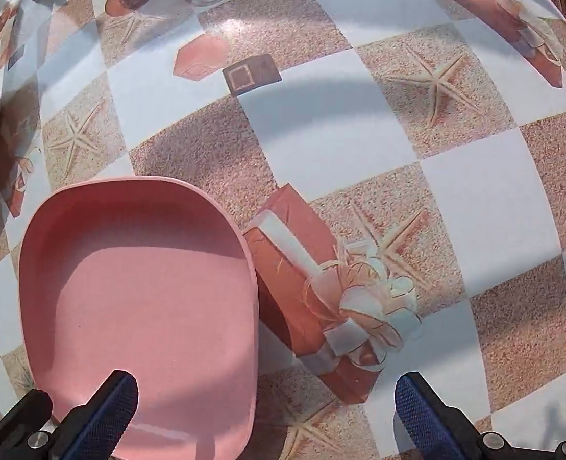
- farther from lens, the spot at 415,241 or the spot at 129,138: The spot at 129,138
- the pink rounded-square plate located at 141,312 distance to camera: 14cm
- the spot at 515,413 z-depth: 11cm
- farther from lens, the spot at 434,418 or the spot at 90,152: The spot at 90,152
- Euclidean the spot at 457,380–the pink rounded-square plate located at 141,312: 16cm
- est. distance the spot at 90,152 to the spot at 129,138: 3cm
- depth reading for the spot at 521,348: 11cm
